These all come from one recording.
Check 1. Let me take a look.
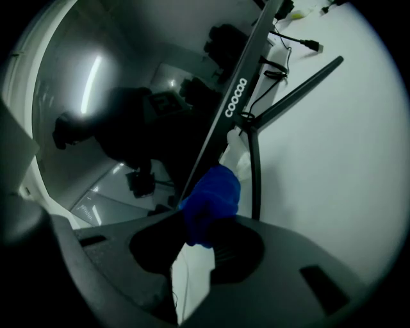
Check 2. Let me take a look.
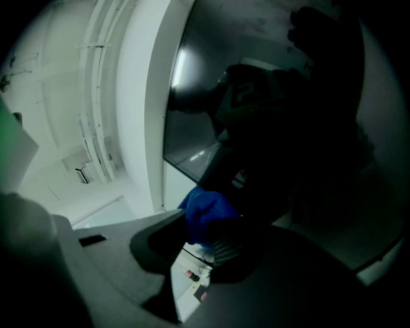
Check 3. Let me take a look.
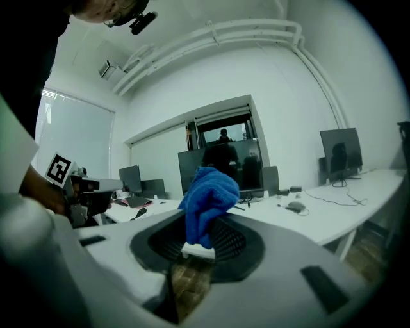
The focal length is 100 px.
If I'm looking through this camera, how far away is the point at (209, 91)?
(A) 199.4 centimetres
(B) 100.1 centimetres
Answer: B
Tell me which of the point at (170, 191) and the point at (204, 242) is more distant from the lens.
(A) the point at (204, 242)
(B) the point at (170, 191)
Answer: B
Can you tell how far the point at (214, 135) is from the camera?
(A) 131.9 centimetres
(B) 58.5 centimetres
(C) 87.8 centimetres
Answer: A
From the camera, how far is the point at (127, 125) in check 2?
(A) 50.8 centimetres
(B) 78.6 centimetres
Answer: B
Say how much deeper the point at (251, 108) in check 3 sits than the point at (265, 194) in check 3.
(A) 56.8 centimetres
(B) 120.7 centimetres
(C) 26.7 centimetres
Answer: C
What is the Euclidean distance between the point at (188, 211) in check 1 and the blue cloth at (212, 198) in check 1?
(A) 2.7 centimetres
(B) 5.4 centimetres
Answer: A
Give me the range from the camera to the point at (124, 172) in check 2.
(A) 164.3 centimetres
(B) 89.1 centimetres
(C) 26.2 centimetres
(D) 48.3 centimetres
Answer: A
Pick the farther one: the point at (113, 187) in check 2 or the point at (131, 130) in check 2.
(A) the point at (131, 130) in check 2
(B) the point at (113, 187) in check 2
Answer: B
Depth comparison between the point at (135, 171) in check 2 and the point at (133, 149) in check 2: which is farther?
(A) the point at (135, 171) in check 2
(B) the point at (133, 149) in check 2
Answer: A
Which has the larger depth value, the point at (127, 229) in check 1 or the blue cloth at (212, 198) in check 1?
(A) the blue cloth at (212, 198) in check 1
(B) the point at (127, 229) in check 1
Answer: A
